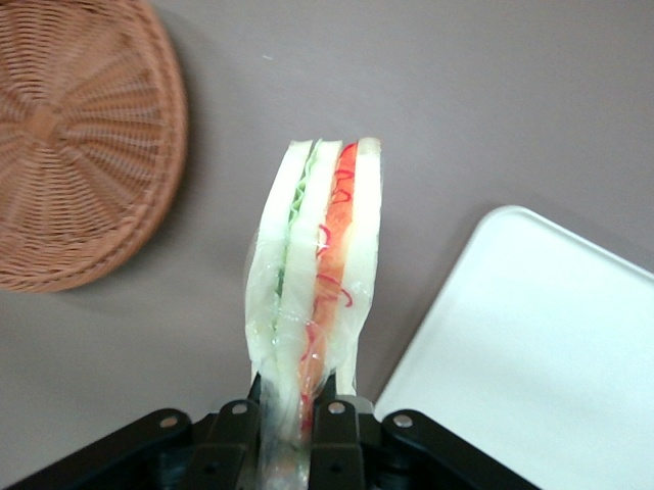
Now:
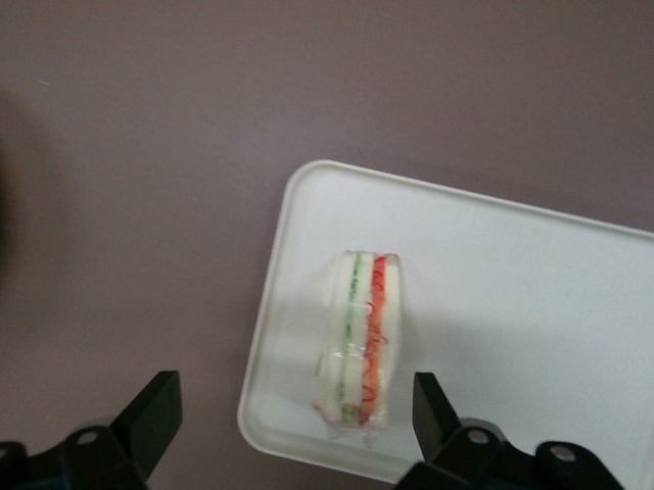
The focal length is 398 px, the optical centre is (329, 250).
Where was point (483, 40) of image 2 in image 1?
out of view
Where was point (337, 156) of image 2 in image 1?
[533, 206]
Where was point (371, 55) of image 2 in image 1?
[597, 119]
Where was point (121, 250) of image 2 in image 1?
hidden
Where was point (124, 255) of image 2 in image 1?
hidden
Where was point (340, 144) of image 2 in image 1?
[540, 195]
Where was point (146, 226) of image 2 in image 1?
hidden
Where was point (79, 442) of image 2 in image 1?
on the gripper
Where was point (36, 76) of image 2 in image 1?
[267, 49]
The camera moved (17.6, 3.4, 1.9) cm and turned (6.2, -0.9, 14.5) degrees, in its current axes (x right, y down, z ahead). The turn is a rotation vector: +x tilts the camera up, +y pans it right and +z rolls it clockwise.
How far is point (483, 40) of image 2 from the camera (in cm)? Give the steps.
Same point in image 1: out of view, so can't triangulate
Depth by eye ~ 33.8 cm
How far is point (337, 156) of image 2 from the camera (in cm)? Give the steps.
Same point in image 1: (533, 206)
Lens distortion: small
With the camera's turn undone = (533, 206) rotated by (-6.2, 0.9, -14.5) degrees = (526, 199)
Disparity in x = 526 - 337 = 189 px
Pixels from centre = 526 - 329 = 197 px
Depth = (focal length * move right - pixels from centre * move ahead) / disparity = (398 * 17.6 - 197 * 1.9) / 189 = (7004.8 - 374.3) / 189 = 6630.5 / 189 = 35.1 cm
